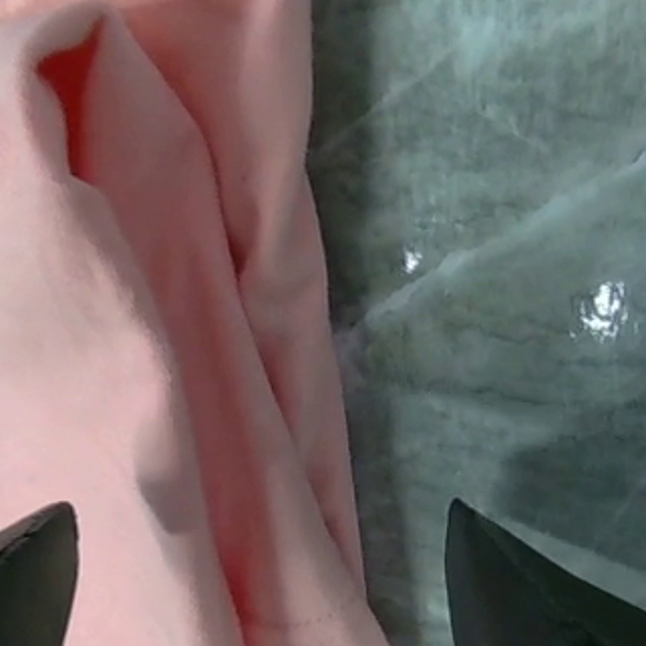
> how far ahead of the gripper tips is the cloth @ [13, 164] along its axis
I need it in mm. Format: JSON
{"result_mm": 25}
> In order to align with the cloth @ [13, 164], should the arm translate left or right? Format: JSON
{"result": "left"}
